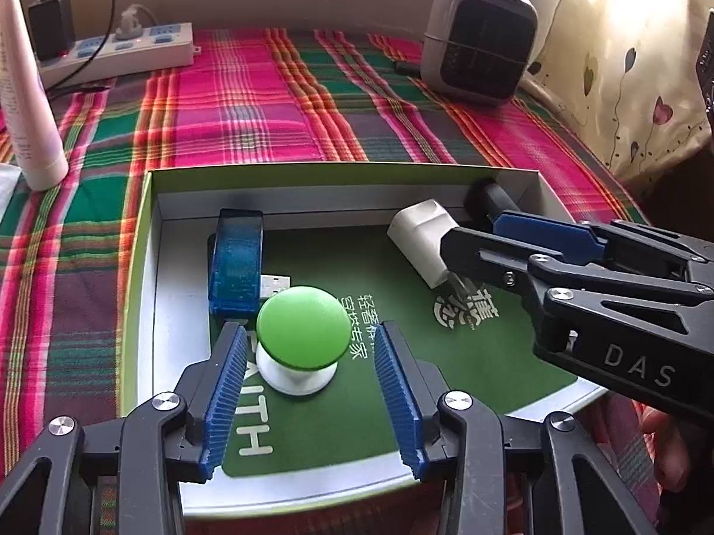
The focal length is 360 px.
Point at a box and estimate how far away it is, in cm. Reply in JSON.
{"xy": [148, 250], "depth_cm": 15.0}
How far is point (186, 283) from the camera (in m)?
0.163
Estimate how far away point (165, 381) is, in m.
0.131
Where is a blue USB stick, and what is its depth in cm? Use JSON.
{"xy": [237, 262], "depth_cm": 15.6}
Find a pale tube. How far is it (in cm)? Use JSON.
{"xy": [21, 85], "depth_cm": 13.7}
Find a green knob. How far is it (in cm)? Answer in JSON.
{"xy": [304, 324], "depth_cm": 12.4}
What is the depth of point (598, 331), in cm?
6.4
